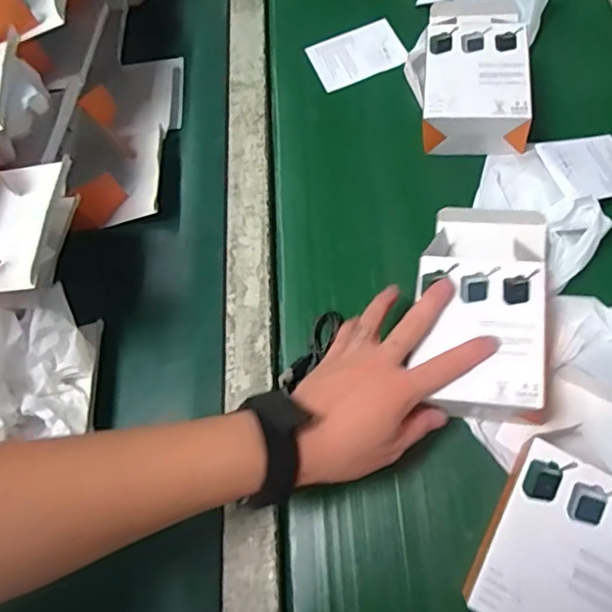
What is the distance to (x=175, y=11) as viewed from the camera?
0.67 meters

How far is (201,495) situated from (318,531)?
155 mm

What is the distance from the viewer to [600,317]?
1.319ft

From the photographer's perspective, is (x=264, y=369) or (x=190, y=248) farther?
(x=190, y=248)

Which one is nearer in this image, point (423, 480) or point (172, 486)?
point (172, 486)

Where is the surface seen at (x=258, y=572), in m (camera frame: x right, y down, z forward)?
(-0.029, 0.187, 0.445)

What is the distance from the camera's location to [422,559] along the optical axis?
1.448ft

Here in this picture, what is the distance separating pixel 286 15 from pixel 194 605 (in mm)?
579

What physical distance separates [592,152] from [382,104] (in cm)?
22.1

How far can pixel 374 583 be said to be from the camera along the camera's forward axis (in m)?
0.45

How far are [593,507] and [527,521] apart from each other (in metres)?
0.04

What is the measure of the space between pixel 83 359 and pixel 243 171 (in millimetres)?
216

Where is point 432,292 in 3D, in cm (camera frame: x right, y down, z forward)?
(9.5, -1.0, 41.6)

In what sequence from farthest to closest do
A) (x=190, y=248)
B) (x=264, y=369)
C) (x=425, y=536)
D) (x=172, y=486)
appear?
1. (x=190, y=248)
2. (x=264, y=369)
3. (x=425, y=536)
4. (x=172, y=486)

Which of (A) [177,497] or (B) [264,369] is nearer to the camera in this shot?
(A) [177,497]

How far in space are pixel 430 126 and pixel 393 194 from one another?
0.08m

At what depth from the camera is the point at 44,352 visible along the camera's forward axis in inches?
18.89

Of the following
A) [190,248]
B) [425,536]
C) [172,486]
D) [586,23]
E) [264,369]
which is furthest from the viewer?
[586,23]

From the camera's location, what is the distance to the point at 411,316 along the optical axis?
40.7cm

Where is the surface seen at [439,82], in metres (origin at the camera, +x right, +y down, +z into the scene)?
(0.122, -0.206, 0.492)

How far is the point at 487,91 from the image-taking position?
0.48m

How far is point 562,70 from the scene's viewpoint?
30.26 inches

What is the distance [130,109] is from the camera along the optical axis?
0.62 meters
